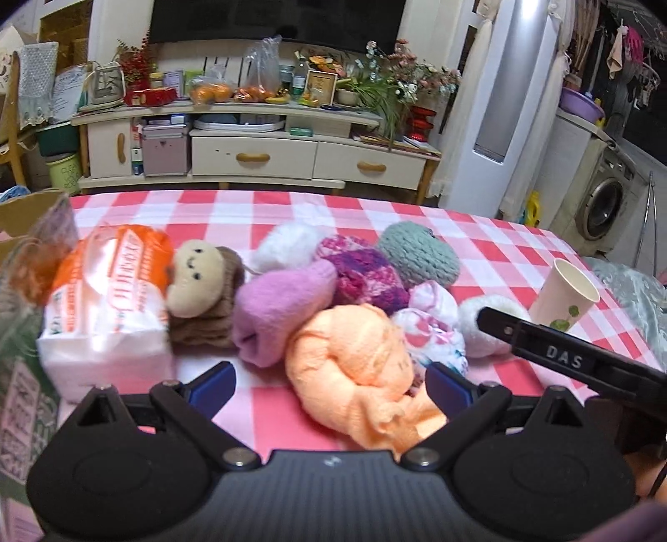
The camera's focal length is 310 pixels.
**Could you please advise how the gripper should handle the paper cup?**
Grip it gently around its sides so that it isn't crushed.

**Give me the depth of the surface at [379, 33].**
1034 mm

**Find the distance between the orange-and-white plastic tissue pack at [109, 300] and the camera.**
141 mm

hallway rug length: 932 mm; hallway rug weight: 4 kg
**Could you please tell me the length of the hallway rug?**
932 mm

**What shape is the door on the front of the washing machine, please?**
The door is round.

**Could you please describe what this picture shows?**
A black gripper with blue pads faces a table with a pink-and-white checked cloth, holding a pile of soft bundled fabrics, a plush toy, an orange-and-white pack and a paper cup, with a sideboard and a washing machine in the background.

